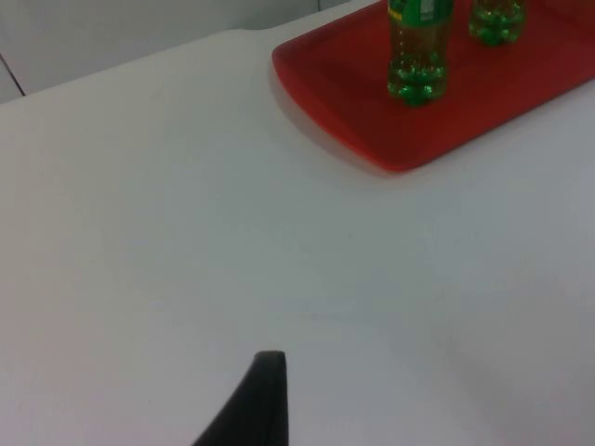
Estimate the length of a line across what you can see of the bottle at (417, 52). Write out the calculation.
True size: about 5.3 cm
Edges: (392, 52), (446, 53)
Apparent size = sqrt((446 - 392)^2 + (53 - 52)^2) = 54 px
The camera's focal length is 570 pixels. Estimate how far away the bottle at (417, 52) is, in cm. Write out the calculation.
Depth = focal length * true size / apparent size = 570 * 5.3 / 54 = 55.9 cm
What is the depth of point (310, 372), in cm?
42.8
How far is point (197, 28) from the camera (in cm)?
73.0
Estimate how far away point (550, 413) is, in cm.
39.0
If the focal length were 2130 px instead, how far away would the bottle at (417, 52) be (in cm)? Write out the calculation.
Depth = focal length * true size / apparent size = 2130 * 5.3 / 54 = 209.1 cm
